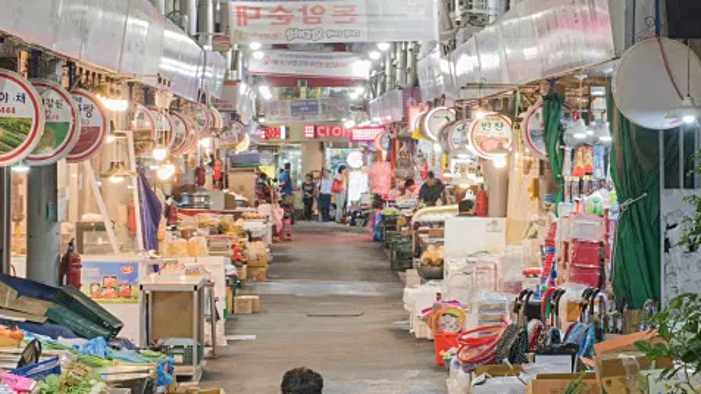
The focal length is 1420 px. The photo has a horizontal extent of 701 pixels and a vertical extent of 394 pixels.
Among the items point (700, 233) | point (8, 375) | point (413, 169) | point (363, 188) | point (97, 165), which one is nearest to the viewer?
point (700, 233)

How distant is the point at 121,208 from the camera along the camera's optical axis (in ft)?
61.4

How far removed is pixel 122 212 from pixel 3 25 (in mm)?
9405

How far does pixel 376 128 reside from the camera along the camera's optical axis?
55.6 metres

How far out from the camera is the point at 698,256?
11.1m

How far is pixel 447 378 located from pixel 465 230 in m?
5.09

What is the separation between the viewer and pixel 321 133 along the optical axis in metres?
60.9

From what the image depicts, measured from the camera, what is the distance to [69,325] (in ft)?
38.0

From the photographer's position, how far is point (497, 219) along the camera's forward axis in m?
20.8

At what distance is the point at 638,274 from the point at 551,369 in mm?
1162

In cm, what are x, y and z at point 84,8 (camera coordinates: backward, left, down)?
(-1244, 234, -166)

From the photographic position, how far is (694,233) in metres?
5.94

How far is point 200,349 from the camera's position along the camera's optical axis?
52.8 feet

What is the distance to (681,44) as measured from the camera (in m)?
10.5

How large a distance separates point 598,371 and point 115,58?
6371 mm

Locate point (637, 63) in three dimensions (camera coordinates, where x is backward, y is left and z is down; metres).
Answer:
(-10.49, -2.10, -0.97)

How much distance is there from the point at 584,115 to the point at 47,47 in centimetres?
743

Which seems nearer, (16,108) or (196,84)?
(16,108)

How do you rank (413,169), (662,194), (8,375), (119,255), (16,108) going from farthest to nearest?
1. (413,169)
2. (119,255)
3. (662,194)
4. (16,108)
5. (8,375)

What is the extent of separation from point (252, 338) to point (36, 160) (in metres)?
9.11

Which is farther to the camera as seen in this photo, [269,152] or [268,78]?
[269,152]

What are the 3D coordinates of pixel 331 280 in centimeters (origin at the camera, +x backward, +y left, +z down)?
(-2885, 39, 169)

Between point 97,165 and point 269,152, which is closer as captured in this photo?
point 97,165
